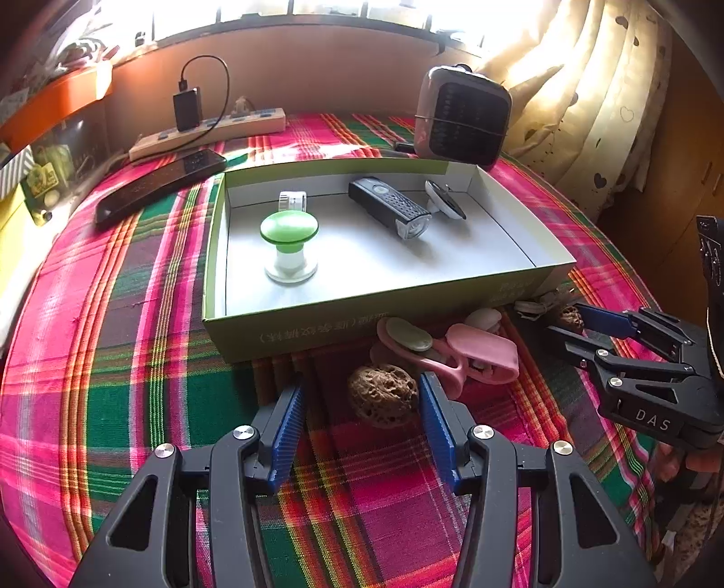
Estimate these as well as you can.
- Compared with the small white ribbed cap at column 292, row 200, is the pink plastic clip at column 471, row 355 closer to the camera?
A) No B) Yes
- B
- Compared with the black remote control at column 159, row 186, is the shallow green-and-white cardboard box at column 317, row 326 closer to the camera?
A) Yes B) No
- A
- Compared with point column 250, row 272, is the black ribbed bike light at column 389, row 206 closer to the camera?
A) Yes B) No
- B
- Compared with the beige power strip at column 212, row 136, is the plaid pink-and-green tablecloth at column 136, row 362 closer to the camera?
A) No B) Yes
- B
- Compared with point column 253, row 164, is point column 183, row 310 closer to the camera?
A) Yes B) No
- A
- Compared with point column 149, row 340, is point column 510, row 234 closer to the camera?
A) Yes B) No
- B
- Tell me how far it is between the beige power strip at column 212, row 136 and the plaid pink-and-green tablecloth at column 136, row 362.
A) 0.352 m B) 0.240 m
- A
